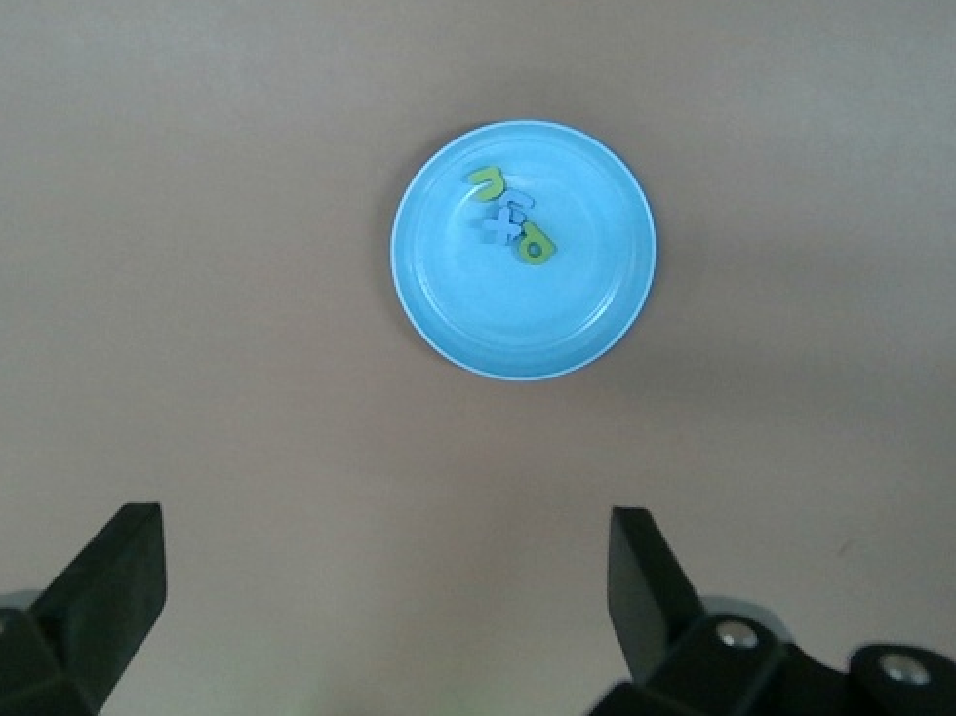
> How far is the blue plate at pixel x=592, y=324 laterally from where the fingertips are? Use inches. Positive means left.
-5.3
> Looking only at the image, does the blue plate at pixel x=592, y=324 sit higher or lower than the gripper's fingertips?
Higher
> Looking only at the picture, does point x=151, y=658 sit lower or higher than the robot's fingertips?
Lower
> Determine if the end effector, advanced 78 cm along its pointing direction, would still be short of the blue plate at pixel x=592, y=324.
No
